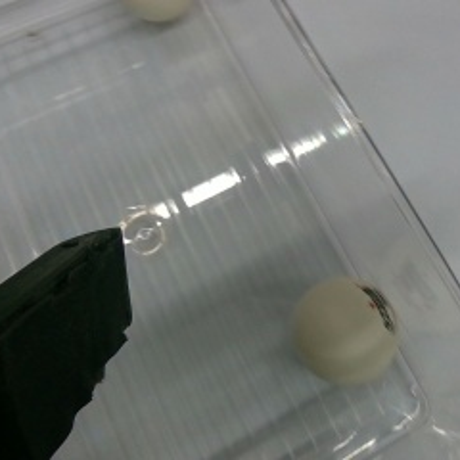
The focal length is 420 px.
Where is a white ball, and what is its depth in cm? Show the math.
Pixel: (344, 332)
Endpoints: (331, 281), (360, 382)
Apparent size = sqrt((360 - 331)**2 + (382 - 281)**2) = 105 px
Physical size ~ 4.2 cm
Distance = focal length * physical size / apparent size = 420 * 4.2 / 105 = 16.8 cm
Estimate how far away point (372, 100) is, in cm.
20.7
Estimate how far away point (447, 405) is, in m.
0.179
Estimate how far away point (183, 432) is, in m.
0.172
